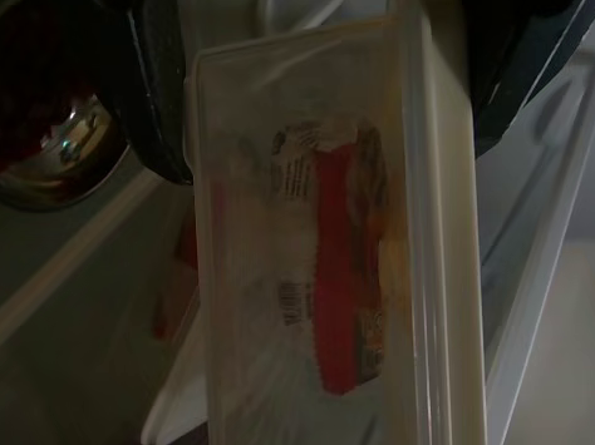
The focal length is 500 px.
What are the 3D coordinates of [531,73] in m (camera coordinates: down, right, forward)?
(-0.022, 0.035, 0.076)

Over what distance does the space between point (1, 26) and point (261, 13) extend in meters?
0.192

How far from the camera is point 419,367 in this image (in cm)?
8.3

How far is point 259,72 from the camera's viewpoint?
0.104 metres

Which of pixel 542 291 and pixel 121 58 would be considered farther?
pixel 542 291

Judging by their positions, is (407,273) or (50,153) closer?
(407,273)

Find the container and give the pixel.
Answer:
(335,290)

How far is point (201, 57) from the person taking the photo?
0.104 metres

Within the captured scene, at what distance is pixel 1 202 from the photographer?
350mm

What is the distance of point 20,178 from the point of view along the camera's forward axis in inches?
14.16

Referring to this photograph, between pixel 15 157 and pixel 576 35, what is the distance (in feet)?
1.249

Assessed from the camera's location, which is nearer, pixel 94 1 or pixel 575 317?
pixel 94 1

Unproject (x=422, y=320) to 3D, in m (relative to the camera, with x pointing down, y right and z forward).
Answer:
(0.016, 0.020, 0.082)

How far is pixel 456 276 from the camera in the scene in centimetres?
8.1

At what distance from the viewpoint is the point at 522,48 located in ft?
0.236

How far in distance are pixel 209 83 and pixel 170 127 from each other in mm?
16

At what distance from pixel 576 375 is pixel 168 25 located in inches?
8.66

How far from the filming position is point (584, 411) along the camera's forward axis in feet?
0.699
